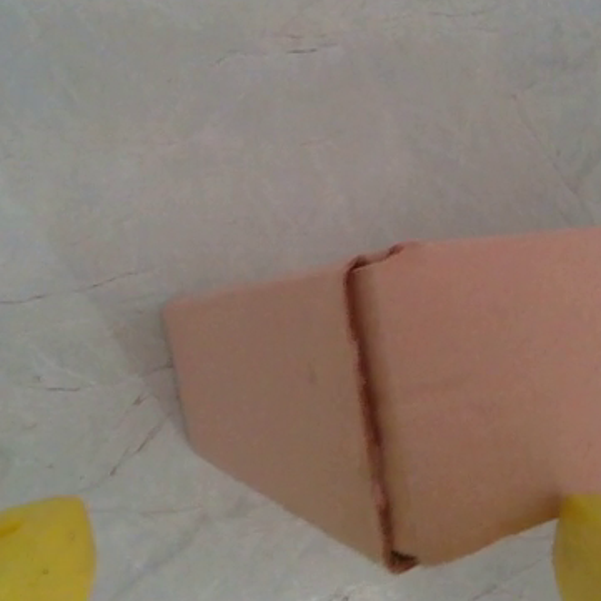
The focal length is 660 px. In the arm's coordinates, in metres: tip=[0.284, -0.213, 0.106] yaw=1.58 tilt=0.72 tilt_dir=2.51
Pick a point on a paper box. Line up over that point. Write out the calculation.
Paper box: pixel (526, 382)
Spot straight below the gripper: (322, 530)
Error right in the image ~ 0.024 m
Error up in the image ~ 0.021 m
Image right, in the arm's axes = (cos(yaw), sin(yaw)) = (cos(1.58), sin(1.58)) = (-0.009, 1.000)
Image up, in the arm's axes = (-sin(yaw), cos(yaw)) = (-1.000, -0.009)
Move = error right * image right + error up * image up = 0.024 * (-0.009, 1.000) + 0.021 * (-1.000, -0.009) = (-0.021, 0.024) m
Target = tip + move = (0.284, -0.213) + (-0.021, 0.024) = (0.263, -0.189) m
Length of the move = sqrt((-0.021)**2 + 0.024**2) = 0.032 m
Already lined up (within 0.02 m)? 0.032 >= 0.02, so no
